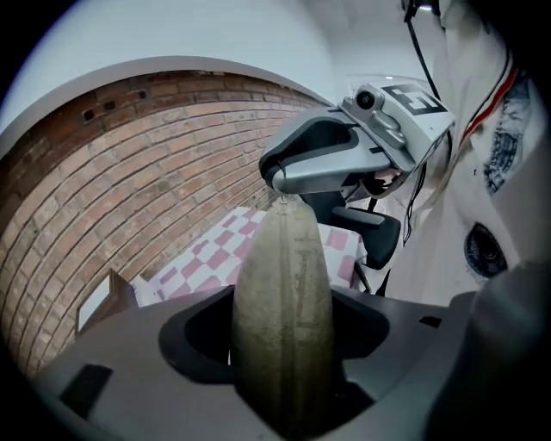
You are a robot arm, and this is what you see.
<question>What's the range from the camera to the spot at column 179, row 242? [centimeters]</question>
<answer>Roughly 47.5 cm.</answer>
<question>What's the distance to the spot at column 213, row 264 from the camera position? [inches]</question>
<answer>It's about 16.5 in away.</answer>
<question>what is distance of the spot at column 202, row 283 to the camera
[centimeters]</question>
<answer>It's about 36.5 cm away.</answer>
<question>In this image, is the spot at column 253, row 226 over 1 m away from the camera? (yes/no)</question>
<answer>No.</answer>
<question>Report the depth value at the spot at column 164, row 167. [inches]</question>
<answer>That's 14.5 in.</answer>
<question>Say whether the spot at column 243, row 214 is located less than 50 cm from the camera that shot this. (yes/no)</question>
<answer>No.</answer>
